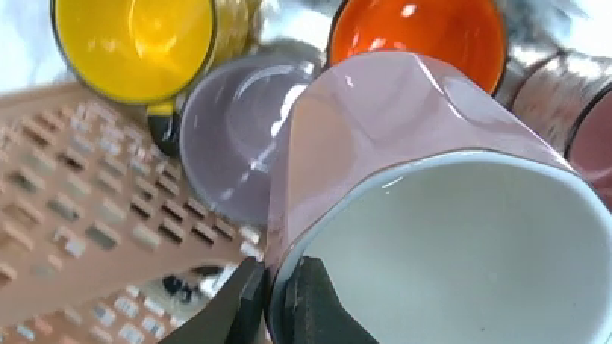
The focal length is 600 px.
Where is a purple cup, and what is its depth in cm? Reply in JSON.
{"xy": [229, 120], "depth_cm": 37.4}
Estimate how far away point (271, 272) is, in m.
0.130
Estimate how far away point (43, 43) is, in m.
0.395
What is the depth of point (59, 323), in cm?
31.8
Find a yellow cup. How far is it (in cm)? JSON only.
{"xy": [135, 14], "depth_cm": 37.0}
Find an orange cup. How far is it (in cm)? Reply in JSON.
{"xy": [417, 21], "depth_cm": 30.8}
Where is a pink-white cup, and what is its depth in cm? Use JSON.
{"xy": [453, 218], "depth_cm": 18.0}
